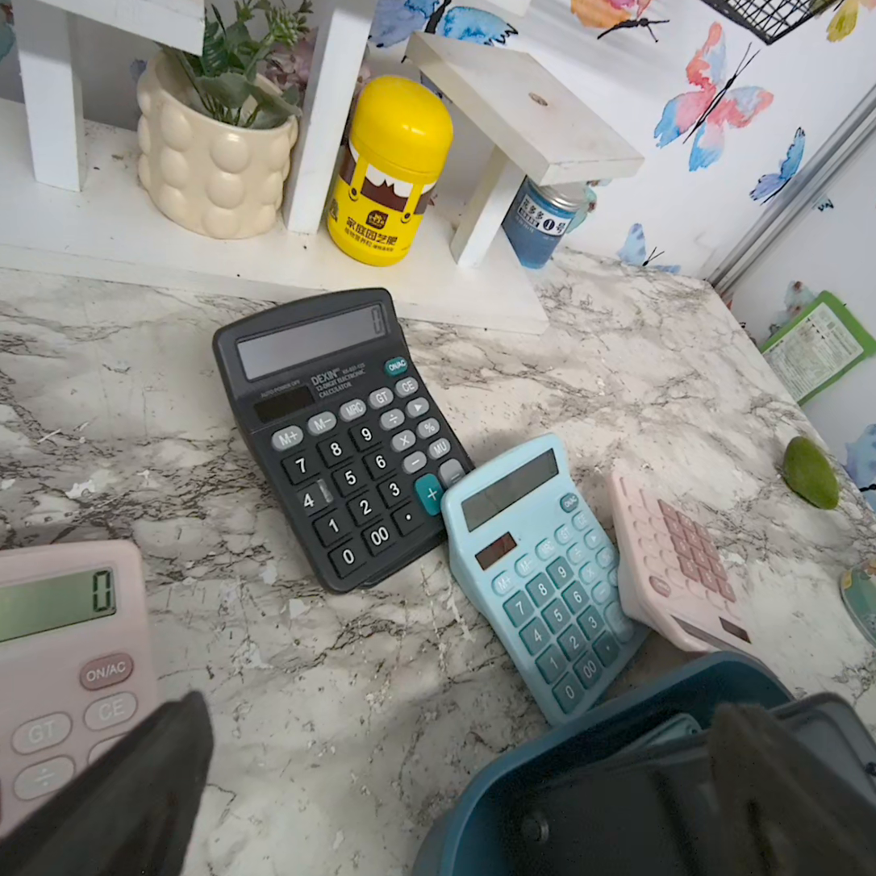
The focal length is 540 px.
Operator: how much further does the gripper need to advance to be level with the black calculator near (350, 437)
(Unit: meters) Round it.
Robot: 0.21 m
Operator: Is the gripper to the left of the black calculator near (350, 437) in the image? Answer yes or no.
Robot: no
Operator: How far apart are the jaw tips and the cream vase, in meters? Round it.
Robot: 0.37 m
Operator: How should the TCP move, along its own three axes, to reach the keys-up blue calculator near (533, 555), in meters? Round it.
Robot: right: 0.05 m, down: 0.14 m, forward: 0.21 m
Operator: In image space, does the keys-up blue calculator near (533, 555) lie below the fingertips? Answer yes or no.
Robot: no
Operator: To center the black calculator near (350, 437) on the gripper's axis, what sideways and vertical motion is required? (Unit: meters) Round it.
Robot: left: 0.06 m, down: 0.06 m
